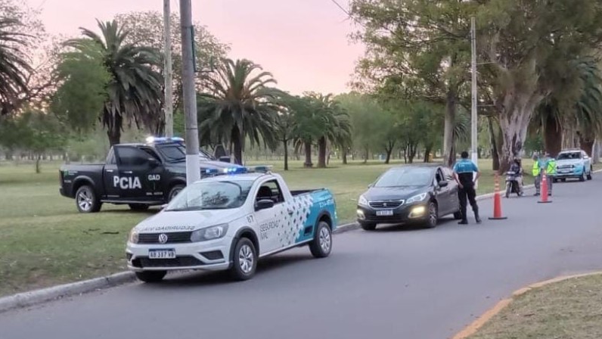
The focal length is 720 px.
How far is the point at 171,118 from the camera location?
22.3 meters

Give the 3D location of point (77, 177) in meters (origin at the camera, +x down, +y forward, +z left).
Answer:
(0.23, 21.25, 6.55)

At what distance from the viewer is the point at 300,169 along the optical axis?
251 ft

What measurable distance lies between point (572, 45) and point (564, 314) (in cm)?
3647

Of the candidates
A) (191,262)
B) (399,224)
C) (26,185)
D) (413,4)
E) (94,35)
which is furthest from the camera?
(94,35)

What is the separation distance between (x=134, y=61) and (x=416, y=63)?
2286 centimetres

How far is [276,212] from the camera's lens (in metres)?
11.7

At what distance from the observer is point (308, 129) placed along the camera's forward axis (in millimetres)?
79482

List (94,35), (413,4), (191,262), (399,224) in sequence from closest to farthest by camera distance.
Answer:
1. (191,262)
2. (399,224)
3. (413,4)
4. (94,35)

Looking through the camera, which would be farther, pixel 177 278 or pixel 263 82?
pixel 263 82

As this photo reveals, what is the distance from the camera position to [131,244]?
1055 cm

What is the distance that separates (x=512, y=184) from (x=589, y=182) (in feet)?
39.6

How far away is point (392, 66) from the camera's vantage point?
4287 cm

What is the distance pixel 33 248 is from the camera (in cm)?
1270

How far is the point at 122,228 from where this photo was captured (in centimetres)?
1629

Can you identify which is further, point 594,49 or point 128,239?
point 594,49

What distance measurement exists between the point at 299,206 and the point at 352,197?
557 inches

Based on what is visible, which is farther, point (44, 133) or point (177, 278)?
point (44, 133)

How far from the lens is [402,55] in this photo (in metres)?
41.6

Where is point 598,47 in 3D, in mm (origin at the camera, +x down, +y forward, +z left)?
(-7148, 42139, -17416)

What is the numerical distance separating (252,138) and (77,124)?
47.4 feet

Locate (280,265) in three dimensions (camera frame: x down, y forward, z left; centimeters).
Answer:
(163, 1229, 35)

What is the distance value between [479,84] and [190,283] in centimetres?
3560
